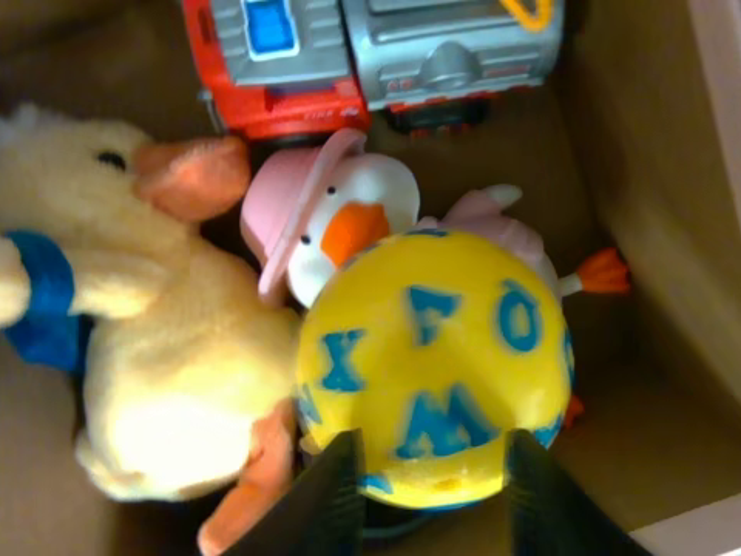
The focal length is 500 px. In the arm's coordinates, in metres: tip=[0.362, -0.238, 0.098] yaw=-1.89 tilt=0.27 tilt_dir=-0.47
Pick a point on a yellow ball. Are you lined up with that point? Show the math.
Yellow ball: pixel (434, 340)
Going straight down, the gripper lands at: (433, 456)
Error right in the image ≈ 0.000 m
Error up in the image ≈ 0.022 m
Image right, in the arm's axes = (cos(yaw), sin(yaw)) = (cos(-1.89), sin(-1.89)) = (-0.314, -0.949)
Image up, in the arm's axes = (-sin(yaw), cos(yaw)) = (0.949, -0.314)
Move = error right * image right + error up * image up = 0.000 * (-0.314, -0.949) + 0.022 * (0.949, -0.314) = (0.021, -0.007) m
New position = tip + move = (0.362, -0.238) + (0.021, -0.007) = (0.383, -0.245) m
Length of the move = sqrt(0.021^2 + (-0.007)^2) = 0.022 m
Lined up (within 0.02 m)? 0.022 >= 0.02, so no
